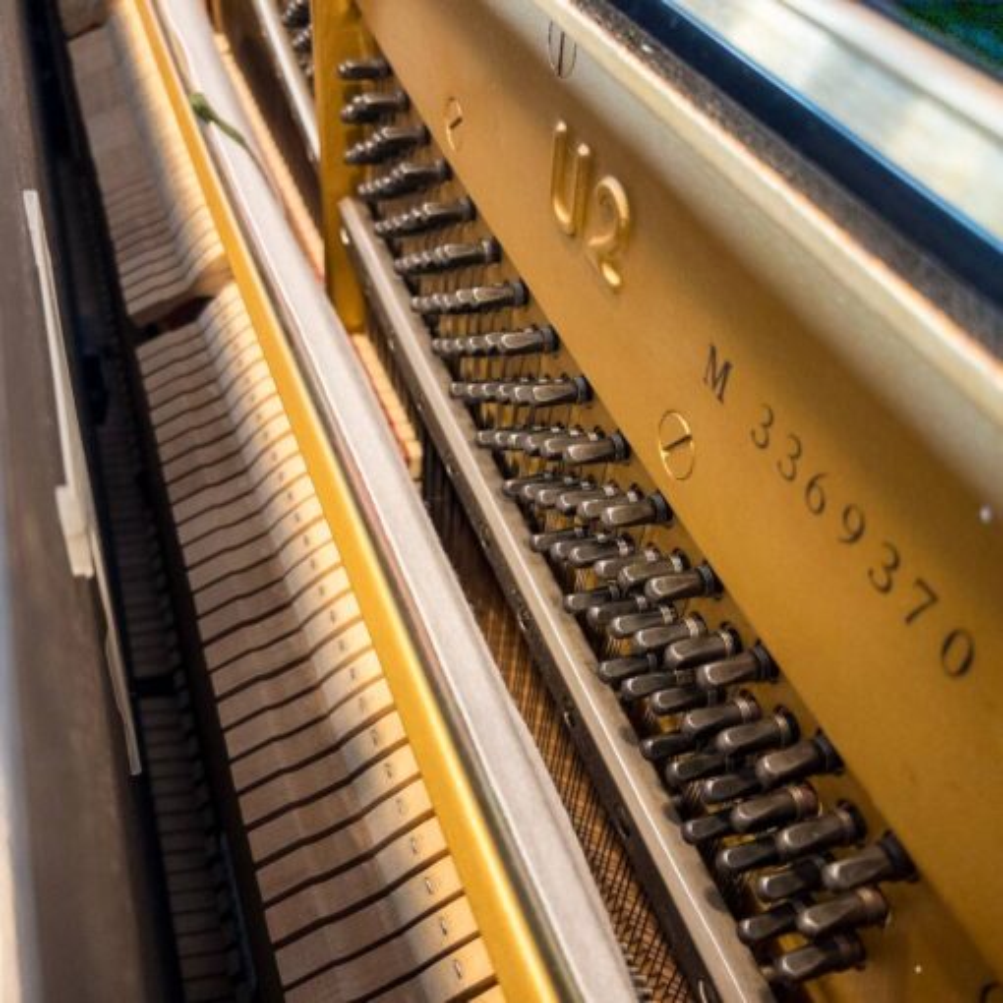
Is the brass screw located at 677,445 set back farther from the camera than the spot at pixel 956,563? Return a boolean. True
As seen in the photo, which lies farther from the camera: the engraved letter located at 569,179 or the spot at pixel 746,32? The engraved letter located at 569,179.
Distance from the engraved letter located at 569,179 to the u2 logo located at 589,205? No need to be exact. Write numbers in words. Sixteen millimetres.
Measure the spot at pixel 746,32 to the brass screw located at 677,445, straight line. No need to be exact. Write numbers in words. One hundred sixteen millimetres.
Quick one: depth of the u2 logo located at 589,205? No need to be exact. Write numbers in words. Five hundred fifteen millimetres.
